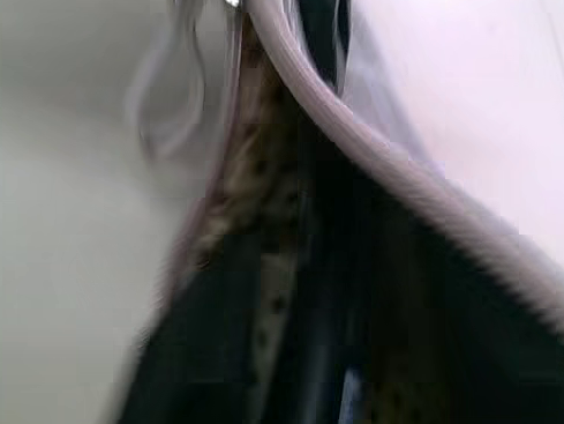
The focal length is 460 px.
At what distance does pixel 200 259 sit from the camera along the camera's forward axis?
0.083m

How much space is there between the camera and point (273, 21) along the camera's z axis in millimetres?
73

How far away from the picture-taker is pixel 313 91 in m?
0.074

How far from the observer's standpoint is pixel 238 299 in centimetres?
7.4

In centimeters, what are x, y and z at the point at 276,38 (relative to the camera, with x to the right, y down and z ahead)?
(-0.1, -2.8, 7.3)

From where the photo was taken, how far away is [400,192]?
7.1cm

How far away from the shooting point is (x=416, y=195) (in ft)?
0.226

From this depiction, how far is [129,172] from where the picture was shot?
0.123 metres

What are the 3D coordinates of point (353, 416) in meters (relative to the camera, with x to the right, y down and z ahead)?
(0.013, 0.036, 0.080)

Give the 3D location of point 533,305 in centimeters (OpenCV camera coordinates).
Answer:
(3.4, 1.3, 6.0)

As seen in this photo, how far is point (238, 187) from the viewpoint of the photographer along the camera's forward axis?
8.7 centimetres

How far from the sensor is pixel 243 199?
3.43 inches

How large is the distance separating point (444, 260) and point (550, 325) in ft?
0.052
